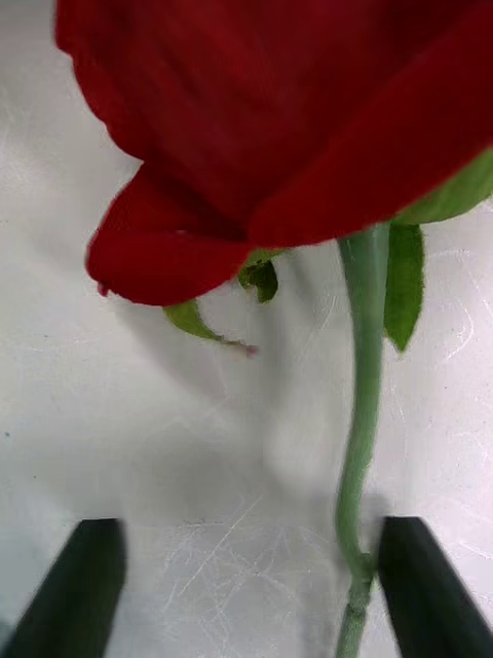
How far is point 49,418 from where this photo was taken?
97 millimetres

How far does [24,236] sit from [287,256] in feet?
0.197

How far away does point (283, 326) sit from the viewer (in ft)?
0.311

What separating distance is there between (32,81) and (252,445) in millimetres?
96

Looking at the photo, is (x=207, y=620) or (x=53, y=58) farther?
(x=207, y=620)

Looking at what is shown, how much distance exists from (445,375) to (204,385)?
58 millimetres

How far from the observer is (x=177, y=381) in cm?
9.6

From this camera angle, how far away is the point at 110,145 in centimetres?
8.8

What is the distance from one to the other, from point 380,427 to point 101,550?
74 mm

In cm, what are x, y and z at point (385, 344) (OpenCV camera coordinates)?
(3.4, 0.3, 9.5)

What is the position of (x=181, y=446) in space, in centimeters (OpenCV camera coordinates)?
(-1.5, 2.8, 9.9)

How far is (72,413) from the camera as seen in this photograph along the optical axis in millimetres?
97

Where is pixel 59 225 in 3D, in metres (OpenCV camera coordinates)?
(-0.041, -0.024, 0.091)

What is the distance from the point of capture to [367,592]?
10.5 centimetres

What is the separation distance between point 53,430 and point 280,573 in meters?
0.068

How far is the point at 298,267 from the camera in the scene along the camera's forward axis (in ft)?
0.305

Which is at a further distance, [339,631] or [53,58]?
[339,631]

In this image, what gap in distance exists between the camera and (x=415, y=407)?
0.098 meters

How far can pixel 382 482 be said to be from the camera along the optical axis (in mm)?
101

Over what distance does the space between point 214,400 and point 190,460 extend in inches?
0.64
